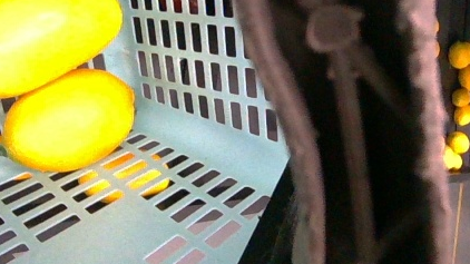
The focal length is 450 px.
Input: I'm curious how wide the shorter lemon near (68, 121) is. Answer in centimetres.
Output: 6.0 centimetres
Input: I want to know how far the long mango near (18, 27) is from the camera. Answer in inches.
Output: 9.4 inches
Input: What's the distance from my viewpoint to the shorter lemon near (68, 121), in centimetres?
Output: 27.8 centimetres
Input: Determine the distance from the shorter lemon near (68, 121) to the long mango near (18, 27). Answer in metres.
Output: 0.069 metres
